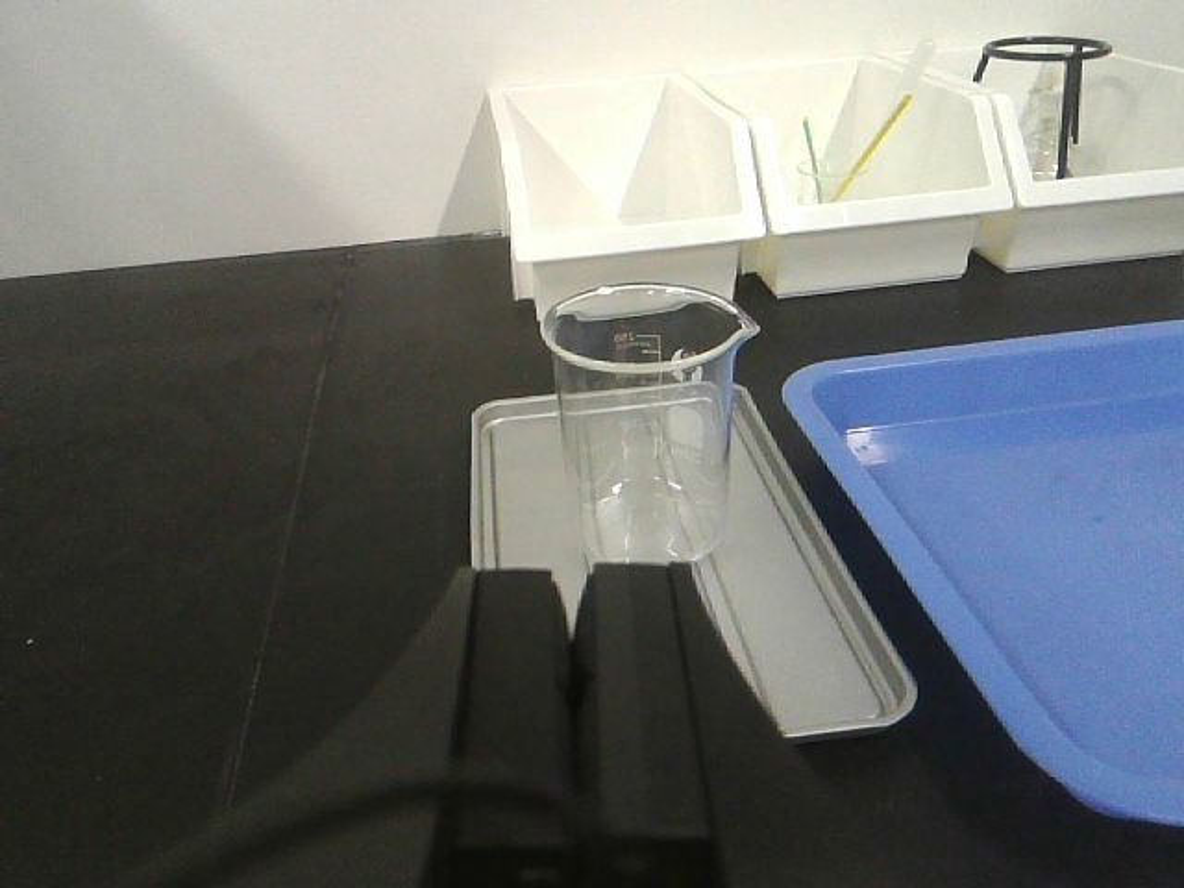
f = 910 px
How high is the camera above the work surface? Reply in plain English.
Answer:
The lens's height over the work surface is 24.4 centimeters.
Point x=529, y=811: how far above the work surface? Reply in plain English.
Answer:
Relative to the work surface, the height of point x=529, y=811 is 17.9 centimeters.
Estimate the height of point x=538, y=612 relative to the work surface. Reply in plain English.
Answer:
Point x=538, y=612 is 16.9 centimeters above the work surface.
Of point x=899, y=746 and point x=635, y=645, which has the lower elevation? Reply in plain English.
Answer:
Of point x=899, y=746 and point x=635, y=645, point x=899, y=746 is lower.
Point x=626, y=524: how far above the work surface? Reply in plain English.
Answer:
Relative to the work surface, the height of point x=626, y=524 is 2.6 centimeters.
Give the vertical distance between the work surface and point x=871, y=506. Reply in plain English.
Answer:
Point x=871, y=506 is 3.3 centimeters above the work surface.
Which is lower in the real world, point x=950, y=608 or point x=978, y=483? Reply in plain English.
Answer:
Of point x=950, y=608 and point x=978, y=483, point x=978, y=483 is lower.
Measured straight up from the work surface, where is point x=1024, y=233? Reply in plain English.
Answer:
Point x=1024, y=233 is 2.9 centimeters above the work surface.
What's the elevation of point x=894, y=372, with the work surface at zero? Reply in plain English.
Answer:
Measured up from the work surface, point x=894, y=372 is at 3.0 centimeters.
